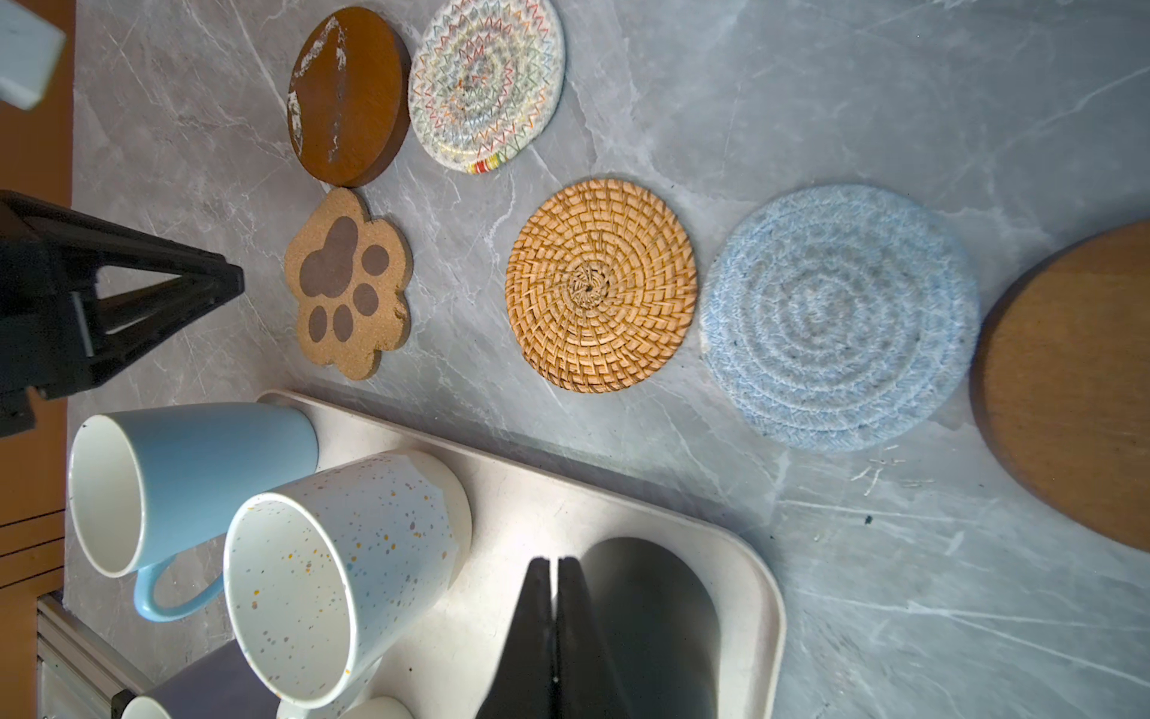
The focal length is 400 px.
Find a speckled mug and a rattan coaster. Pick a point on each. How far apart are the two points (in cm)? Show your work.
Speckled mug: at (345, 550), depth: about 16.7 cm
Rattan coaster: at (601, 268), depth: about 21.6 cm
Difference in the image plane: about 16.2 cm
Depth difference = 21.6 - 16.7 = 4.9 cm
Straight-line distance = sqrt(difference in the image plane^2 + depth difference^2) = sqrt(16.2^2 + 4.9^2) = 16.9 cm
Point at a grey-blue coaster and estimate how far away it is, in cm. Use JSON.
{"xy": [840, 318], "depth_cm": 17.4}
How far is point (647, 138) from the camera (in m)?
0.21
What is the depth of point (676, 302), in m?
0.20
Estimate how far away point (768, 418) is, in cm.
18.5
